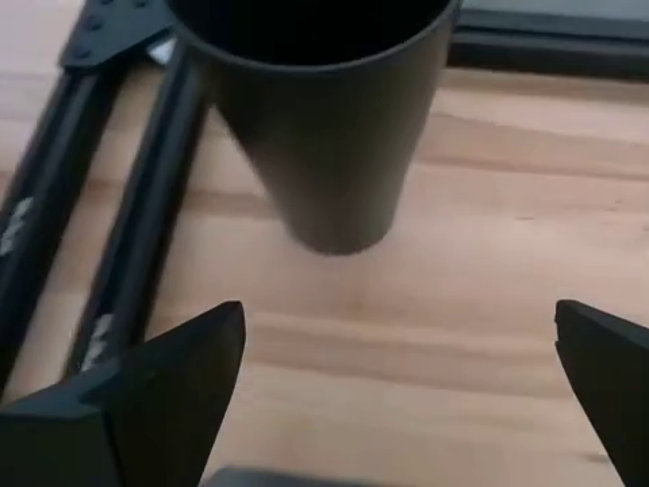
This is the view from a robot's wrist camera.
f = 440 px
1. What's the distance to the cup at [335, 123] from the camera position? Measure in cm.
11.9
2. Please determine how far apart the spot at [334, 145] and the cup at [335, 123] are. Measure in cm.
1.0
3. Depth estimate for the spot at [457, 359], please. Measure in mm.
191
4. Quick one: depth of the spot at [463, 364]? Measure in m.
0.190
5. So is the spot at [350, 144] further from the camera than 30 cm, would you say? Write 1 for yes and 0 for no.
0
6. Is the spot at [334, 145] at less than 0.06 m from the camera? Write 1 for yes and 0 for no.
0
